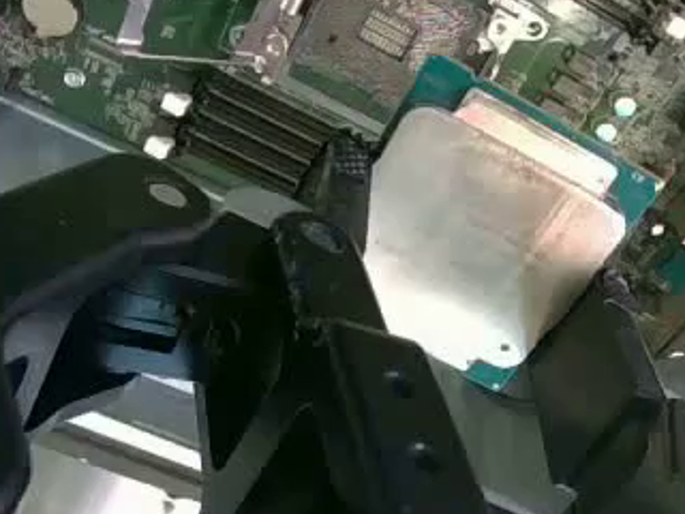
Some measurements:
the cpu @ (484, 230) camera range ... 14.2 centimeters.
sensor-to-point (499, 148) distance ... 13.8 centimeters.
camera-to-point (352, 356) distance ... 8.6 centimeters.
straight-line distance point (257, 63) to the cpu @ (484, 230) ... 20.3 centimeters.
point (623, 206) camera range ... 14.6 centimeters.
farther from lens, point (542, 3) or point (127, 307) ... Point (542, 3).
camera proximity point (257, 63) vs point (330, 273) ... Point (330, 273).
